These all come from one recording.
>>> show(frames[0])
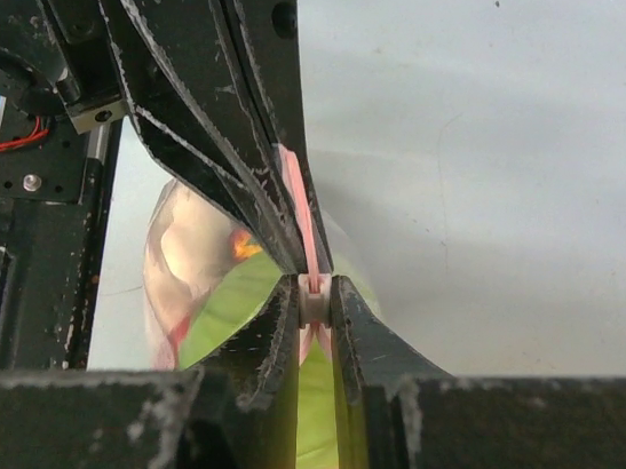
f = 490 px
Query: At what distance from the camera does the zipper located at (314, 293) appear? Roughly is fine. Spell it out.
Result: Twelve centimetres
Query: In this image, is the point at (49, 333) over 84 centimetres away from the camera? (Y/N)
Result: N
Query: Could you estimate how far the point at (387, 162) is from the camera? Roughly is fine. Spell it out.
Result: Forty-eight centimetres
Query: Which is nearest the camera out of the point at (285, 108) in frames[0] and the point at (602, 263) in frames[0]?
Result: The point at (285, 108) in frames[0]
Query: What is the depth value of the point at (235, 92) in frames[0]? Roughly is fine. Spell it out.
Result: Thirteen centimetres
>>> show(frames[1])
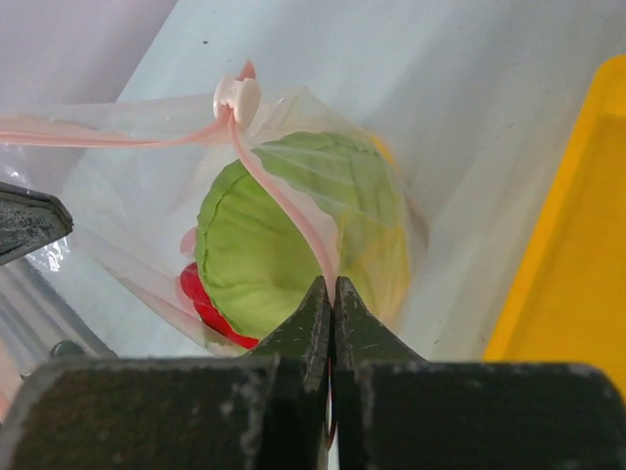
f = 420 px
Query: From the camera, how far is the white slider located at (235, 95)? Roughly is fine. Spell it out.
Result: Fourteen centimetres
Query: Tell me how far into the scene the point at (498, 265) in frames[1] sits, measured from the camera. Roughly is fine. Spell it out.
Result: Thirty-five centimetres
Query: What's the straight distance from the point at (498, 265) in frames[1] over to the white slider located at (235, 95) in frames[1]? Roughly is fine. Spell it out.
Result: Twenty-nine centimetres
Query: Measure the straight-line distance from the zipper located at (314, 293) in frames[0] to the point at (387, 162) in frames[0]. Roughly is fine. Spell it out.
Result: Thirty-seven centimetres
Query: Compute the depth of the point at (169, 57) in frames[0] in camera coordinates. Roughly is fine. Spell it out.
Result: Twelve centimetres
